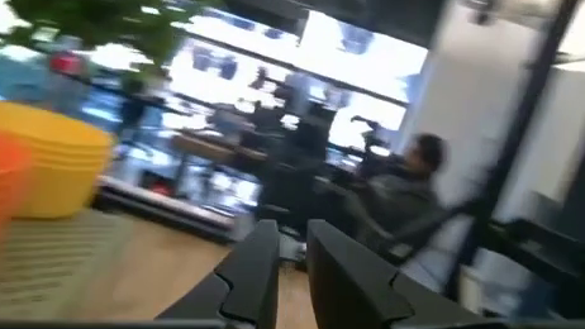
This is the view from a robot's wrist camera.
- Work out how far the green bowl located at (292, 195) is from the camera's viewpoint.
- I can't tell, because I don't see any green bowl.
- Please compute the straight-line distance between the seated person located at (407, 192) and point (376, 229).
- The seated person located at (407, 192) and point (376, 229) sit about 0.32 metres from each other.
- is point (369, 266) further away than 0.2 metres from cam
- No
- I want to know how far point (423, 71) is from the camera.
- Along the camera's viewing axis, point (423, 71) is 4.50 metres out.
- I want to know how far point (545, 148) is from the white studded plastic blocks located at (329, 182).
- The camera can't see the white studded plastic blocks from here.
